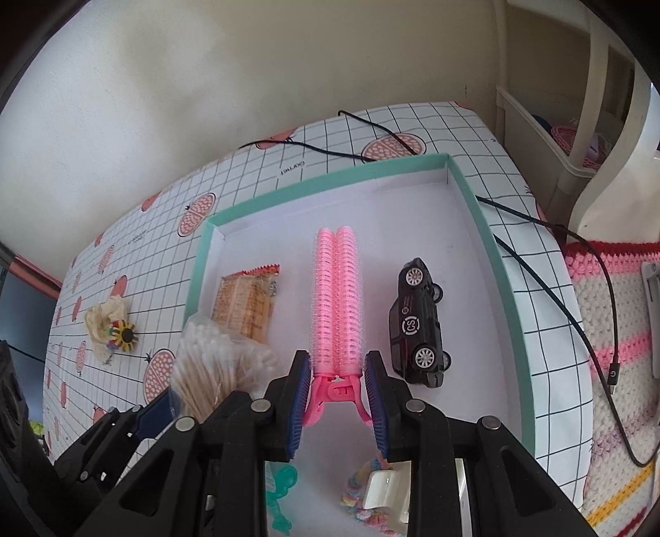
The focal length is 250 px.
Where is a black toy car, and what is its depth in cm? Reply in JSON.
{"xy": [420, 360], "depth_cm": 11.6}
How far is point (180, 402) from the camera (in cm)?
11.9
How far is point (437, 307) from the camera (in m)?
0.154
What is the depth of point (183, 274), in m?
0.251
